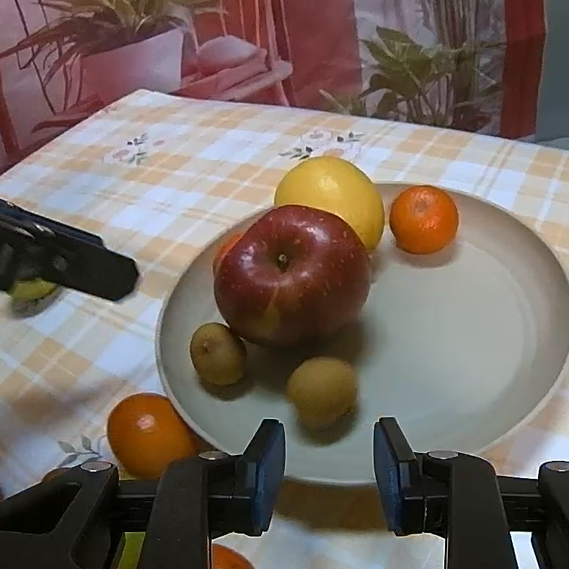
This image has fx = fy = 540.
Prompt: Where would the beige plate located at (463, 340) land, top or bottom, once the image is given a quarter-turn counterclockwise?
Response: top

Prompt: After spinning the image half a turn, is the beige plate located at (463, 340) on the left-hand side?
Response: yes

